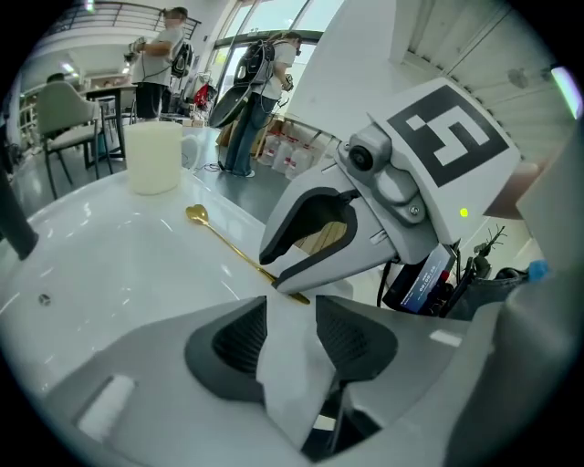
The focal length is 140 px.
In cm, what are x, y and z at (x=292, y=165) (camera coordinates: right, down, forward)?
(2.6, -88.4, 180.2)

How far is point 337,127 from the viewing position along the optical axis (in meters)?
1.791

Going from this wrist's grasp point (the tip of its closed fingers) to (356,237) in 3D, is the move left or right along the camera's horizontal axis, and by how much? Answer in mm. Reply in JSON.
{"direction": "right", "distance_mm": 46}

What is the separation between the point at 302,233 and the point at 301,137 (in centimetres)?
209.1

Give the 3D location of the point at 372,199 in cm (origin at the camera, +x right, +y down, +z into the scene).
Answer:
(6.8, -2.5, 10.3)

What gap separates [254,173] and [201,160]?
0.650m

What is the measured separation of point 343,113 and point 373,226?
8.048 feet

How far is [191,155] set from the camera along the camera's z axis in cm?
134.4

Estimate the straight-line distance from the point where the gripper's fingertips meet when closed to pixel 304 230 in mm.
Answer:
63

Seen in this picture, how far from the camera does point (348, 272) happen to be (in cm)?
10.5

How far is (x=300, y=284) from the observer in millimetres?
117

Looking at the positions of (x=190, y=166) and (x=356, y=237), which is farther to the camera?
(x=190, y=166)

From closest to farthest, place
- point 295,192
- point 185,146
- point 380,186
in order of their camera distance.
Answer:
point 380,186 → point 295,192 → point 185,146

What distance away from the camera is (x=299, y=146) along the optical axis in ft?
5.608

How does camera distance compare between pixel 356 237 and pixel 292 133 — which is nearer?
pixel 356 237

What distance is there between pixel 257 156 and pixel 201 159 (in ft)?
2.908

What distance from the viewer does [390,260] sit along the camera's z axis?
0.321 feet

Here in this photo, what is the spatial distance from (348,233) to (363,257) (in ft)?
0.076

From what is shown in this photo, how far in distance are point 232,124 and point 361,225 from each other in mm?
2540

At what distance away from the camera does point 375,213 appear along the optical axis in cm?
10.2

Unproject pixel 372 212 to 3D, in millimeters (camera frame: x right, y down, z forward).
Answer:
(68, -14, 104)

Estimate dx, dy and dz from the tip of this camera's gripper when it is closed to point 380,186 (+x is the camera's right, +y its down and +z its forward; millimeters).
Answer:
(62, -87, -15)

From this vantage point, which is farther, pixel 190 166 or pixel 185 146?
pixel 185 146

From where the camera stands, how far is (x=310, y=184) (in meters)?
0.125

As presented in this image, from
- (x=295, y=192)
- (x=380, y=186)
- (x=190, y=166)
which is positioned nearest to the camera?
(x=380, y=186)

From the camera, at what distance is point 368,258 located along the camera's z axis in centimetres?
10.2
